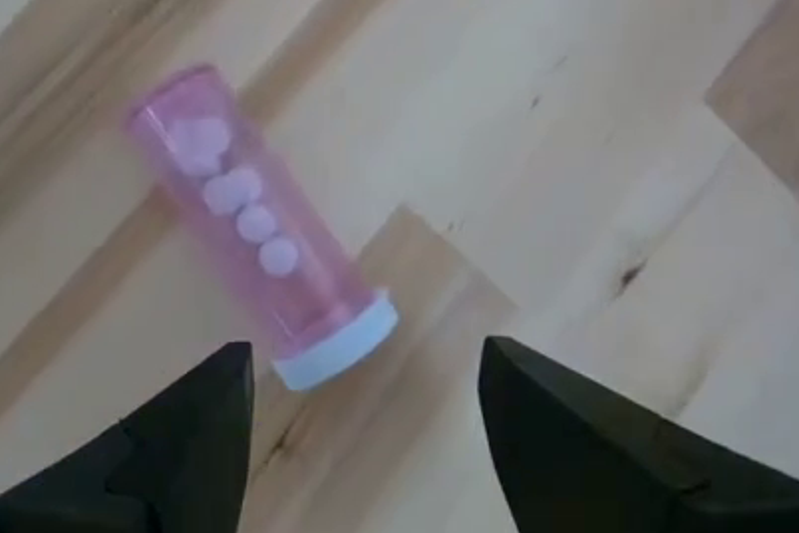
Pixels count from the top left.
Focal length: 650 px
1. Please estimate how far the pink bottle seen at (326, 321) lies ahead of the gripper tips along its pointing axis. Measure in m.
0.013 meters
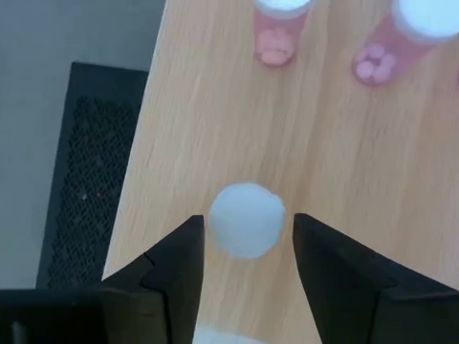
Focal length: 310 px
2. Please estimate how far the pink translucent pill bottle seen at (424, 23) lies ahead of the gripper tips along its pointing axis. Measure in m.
0.018 meters
